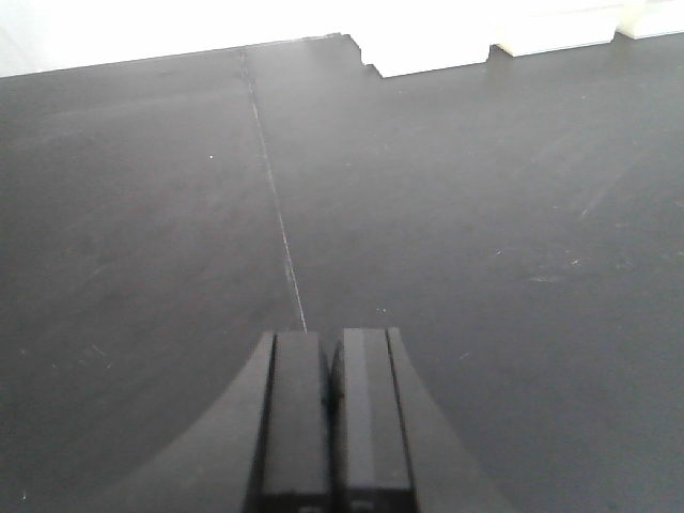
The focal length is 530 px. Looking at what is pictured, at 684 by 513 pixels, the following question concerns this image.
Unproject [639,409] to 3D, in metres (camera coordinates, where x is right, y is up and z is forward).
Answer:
(0.146, -0.083, 0.248)

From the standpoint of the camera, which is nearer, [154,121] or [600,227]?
[600,227]

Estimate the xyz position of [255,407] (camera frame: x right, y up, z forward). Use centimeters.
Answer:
(-1.2, -2.8, 8.5)

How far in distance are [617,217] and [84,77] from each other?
64.1 centimetres

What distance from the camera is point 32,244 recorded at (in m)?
0.398

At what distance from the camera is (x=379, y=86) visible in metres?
0.591

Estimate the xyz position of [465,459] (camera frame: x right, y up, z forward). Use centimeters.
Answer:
(1.9, -3.2, 7.5)

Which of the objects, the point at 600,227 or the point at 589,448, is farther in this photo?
the point at 600,227

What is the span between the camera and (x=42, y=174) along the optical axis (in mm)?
487

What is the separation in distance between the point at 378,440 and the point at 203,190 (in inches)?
15.19

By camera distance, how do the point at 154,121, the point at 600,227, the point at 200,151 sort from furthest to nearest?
the point at 154,121 > the point at 200,151 > the point at 600,227

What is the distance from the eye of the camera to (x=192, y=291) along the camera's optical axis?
1.117 feet

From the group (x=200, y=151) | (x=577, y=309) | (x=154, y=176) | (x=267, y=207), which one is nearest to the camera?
(x=577, y=309)

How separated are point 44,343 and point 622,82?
56.5 centimetres

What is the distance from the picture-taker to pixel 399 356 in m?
0.101

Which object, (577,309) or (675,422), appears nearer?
(675,422)

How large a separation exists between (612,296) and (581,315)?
2.7cm

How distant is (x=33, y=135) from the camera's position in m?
0.563

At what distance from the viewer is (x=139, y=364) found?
0.293 metres

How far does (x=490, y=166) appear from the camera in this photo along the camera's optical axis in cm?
43.3

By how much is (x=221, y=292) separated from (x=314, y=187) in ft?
0.439

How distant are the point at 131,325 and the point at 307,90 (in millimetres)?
371

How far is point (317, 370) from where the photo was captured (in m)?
0.096
